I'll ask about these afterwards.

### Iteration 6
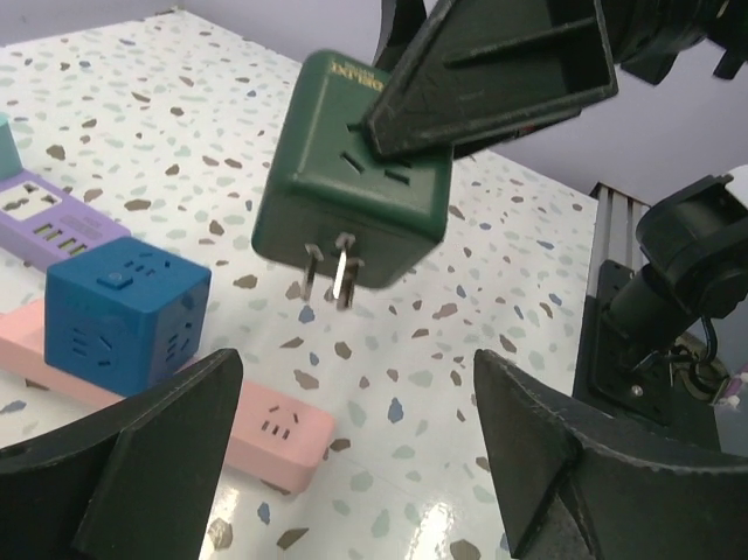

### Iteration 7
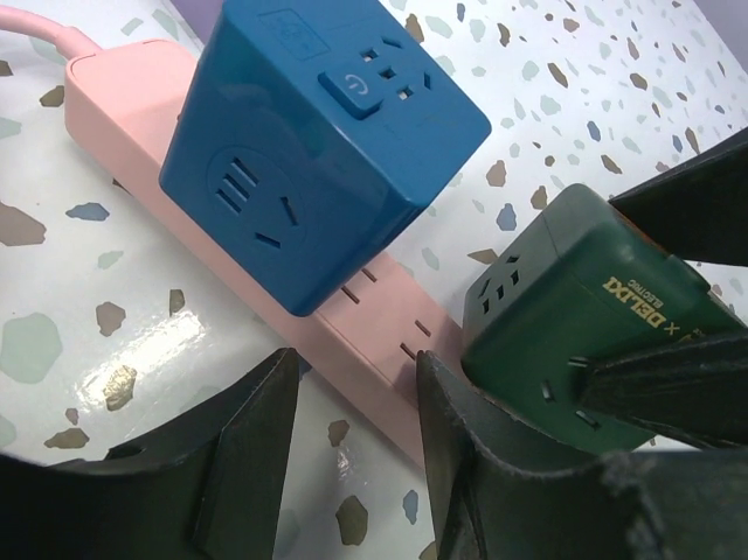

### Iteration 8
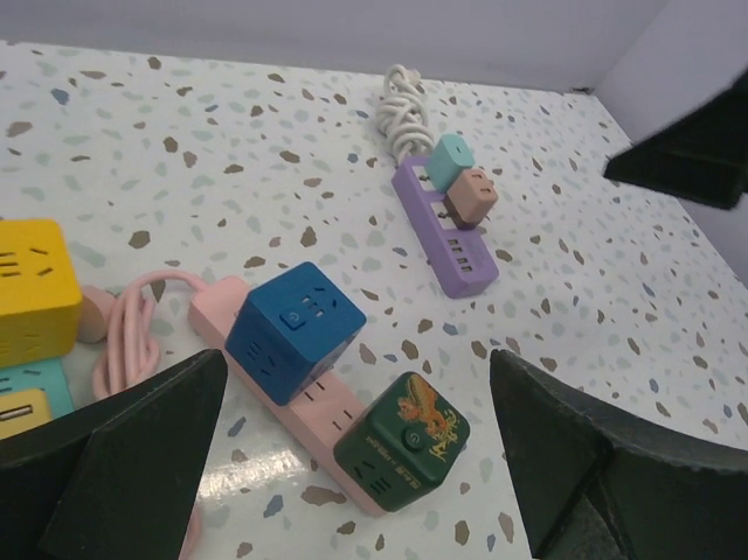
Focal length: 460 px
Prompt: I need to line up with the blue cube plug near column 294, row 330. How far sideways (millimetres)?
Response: 42 left

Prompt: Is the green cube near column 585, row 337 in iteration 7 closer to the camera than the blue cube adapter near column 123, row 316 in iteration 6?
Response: yes

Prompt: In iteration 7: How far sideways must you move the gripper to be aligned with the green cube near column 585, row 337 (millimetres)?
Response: 59 right

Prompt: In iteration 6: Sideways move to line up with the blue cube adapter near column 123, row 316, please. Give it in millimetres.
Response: 114 left

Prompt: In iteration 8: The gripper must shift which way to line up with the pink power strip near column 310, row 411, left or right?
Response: left

